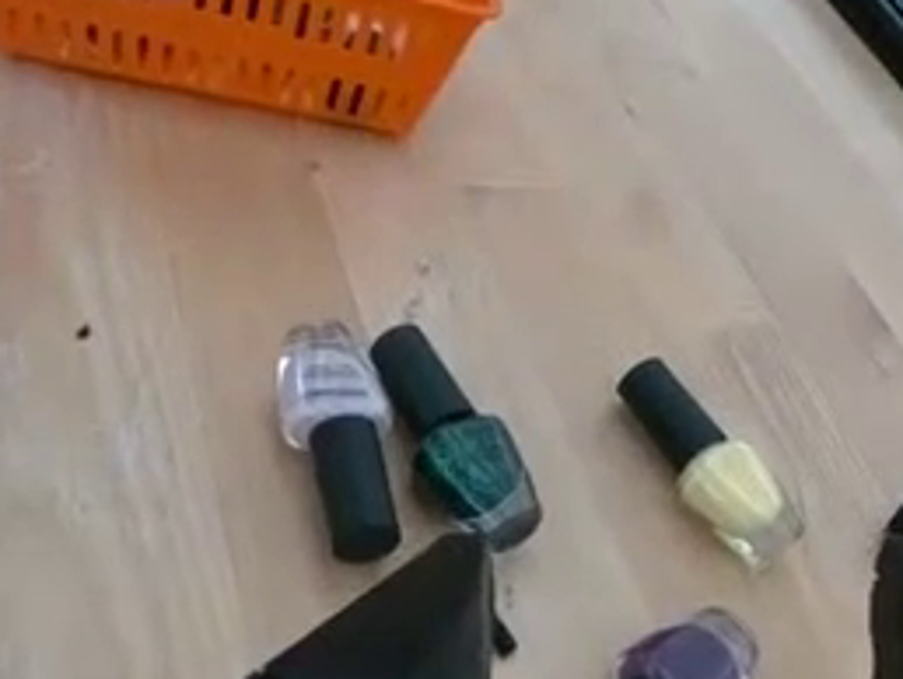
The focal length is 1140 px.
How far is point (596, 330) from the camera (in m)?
0.335
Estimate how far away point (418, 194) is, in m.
0.350
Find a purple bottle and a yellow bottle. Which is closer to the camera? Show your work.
Purple bottle: at (687, 670), depth ≈ 24.3 cm
Yellow bottle: at (726, 484), depth ≈ 28.9 cm
Depths: 24.3 < 28.9
Answer: purple bottle
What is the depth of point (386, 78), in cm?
34.2
